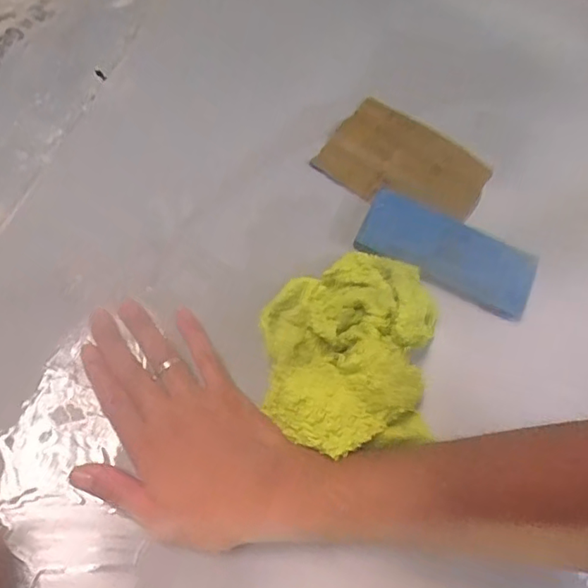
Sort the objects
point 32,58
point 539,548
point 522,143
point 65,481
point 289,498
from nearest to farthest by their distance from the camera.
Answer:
point 539,548 < point 289,498 < point 65,481 < point 32,58 < point 522,143

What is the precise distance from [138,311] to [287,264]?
12.2 centimetres

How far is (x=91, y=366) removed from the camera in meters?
0.385

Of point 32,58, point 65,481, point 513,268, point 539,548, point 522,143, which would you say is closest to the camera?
point 539,548

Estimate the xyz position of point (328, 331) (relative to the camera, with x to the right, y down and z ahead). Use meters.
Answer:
(0.023, 0.024, 0.362)

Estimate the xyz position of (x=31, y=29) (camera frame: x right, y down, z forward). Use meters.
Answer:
(-0.231, -0.232, 0.492)

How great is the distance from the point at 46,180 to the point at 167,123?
111 millimetres

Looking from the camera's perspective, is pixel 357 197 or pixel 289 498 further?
pixel 357 197

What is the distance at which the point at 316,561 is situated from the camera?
1.175 feet

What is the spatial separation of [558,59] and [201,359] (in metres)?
0.557

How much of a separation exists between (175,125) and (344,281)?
0.694 ft

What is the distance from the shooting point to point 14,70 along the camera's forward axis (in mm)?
474

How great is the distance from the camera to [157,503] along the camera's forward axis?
13.34 inches

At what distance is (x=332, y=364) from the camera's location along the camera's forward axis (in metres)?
0.360

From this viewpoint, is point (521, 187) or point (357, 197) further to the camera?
point (521, 187)

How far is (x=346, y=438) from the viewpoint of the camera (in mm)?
338

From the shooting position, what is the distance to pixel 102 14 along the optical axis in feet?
1.772

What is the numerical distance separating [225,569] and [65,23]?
1.595 ft

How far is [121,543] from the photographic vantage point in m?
0.355

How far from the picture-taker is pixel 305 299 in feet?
1.305

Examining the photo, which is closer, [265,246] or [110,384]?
[110,384]

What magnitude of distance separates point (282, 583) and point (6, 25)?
0.495 metres

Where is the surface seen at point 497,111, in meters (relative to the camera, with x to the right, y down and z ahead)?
(0.213, -0.191, 0.585)
